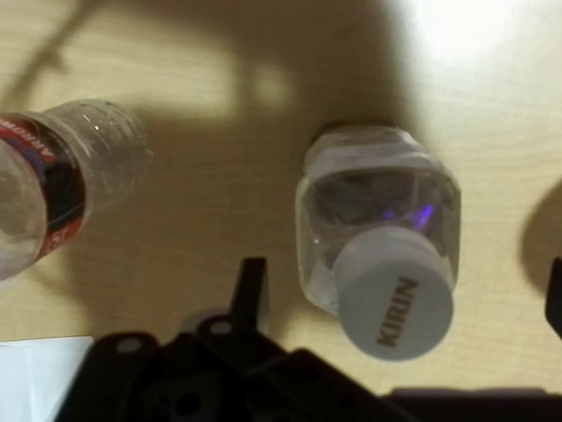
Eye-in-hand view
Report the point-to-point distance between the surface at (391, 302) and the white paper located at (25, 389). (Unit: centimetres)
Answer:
35.9
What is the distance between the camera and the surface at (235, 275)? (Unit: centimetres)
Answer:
36.5
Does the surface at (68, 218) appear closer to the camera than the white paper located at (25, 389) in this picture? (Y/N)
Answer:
Y
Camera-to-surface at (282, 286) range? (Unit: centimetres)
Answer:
36.4
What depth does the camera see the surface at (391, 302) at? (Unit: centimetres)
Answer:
13.5
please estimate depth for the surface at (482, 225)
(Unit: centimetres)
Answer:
34.0
